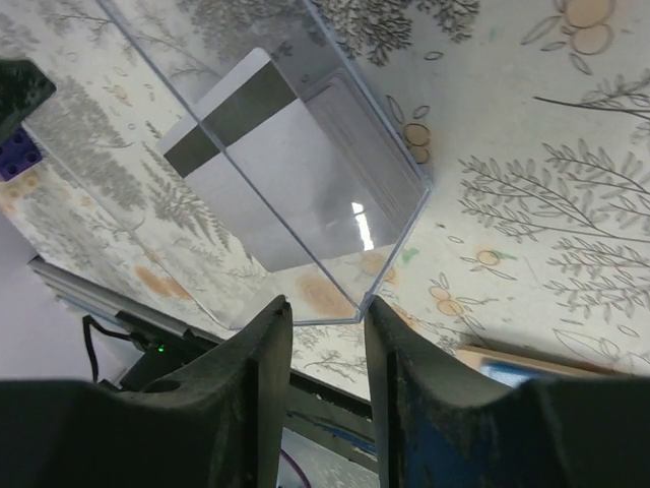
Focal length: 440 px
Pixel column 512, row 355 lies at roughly 20.0 cm from the camera.
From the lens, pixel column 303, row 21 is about 14.7 cm away.
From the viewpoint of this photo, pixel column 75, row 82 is 24.6 cm away.
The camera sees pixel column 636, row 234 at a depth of 13.6 cm.
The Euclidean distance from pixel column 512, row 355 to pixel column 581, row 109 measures 12.0 cm.
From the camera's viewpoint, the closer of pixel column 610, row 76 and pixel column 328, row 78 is pixel column 610, row 76.
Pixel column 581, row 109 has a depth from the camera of 12.0 cm.
